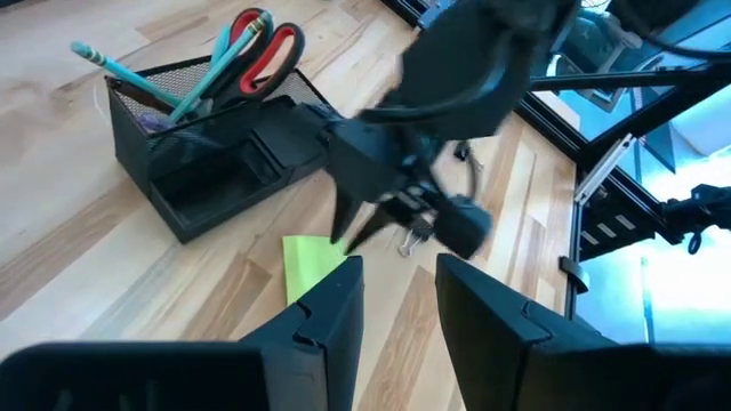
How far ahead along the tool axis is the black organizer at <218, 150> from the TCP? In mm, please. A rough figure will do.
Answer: Approx. 251mm
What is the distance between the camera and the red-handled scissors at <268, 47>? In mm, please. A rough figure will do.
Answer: Approx. 292mm
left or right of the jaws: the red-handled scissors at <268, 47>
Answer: Left
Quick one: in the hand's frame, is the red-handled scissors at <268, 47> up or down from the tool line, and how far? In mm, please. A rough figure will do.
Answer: Up by 76mm
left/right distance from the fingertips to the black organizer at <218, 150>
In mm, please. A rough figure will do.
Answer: Left by 153mm
